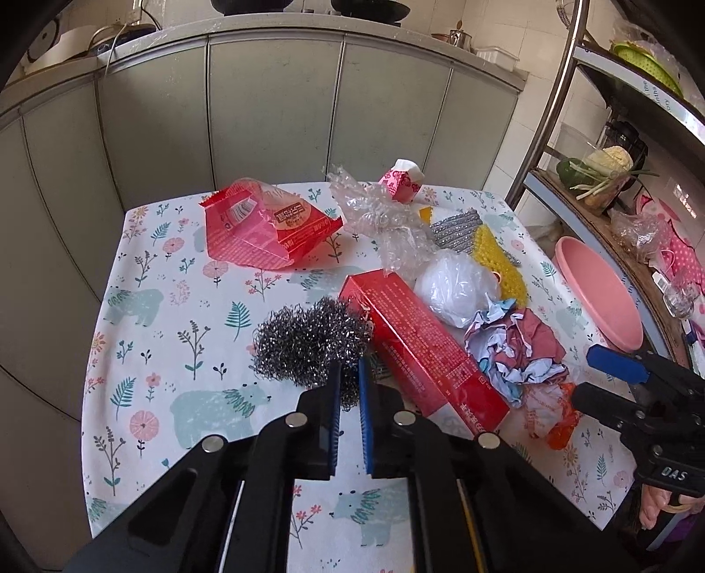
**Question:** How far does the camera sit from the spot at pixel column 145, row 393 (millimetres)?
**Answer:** 132

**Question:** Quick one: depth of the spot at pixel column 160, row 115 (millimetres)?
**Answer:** 516

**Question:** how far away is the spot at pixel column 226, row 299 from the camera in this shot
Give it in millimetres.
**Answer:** 190

